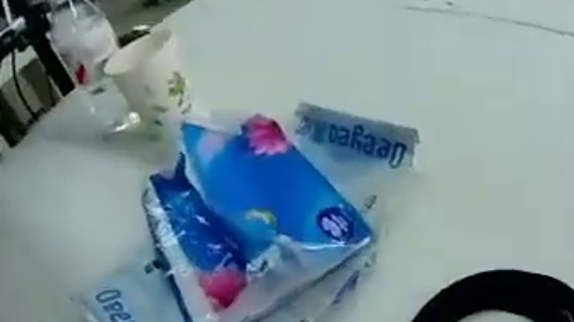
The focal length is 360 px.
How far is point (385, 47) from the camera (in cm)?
34.0
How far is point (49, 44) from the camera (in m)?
0.571
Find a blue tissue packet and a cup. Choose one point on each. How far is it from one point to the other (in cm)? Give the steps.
Blue tissue packet: pixel (249, 222), depth ~ 18.0 cm
Cup: pixel (145, 69), depth ~ 26.5 cm
Offset in the image plane ~ 13.9 cm
Depth offset = 26.5 - 18.0 = 8.5 cm
Straight-line distance = sqrt(offset in the image plane**2 + depth offset**2) = sqrt(13.9**2 + 8.5**2) = 16.3 cm
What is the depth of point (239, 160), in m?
0.235
